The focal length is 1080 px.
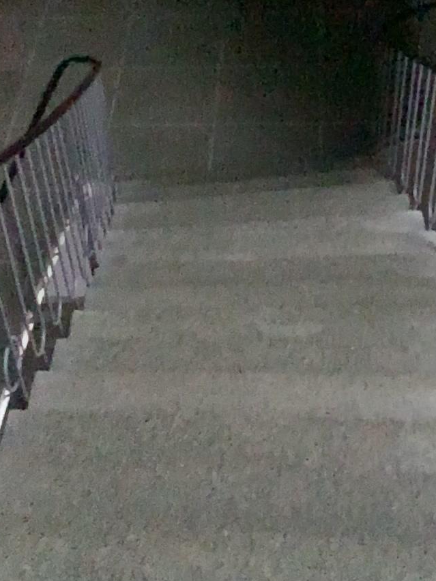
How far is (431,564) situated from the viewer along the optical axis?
98.7 inches

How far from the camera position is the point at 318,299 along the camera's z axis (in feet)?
14.1

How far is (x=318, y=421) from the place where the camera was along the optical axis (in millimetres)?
3231

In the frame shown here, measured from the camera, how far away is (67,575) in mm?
2430

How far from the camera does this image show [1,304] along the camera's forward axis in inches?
129

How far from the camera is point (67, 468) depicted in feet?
9.60

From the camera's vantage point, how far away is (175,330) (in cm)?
402
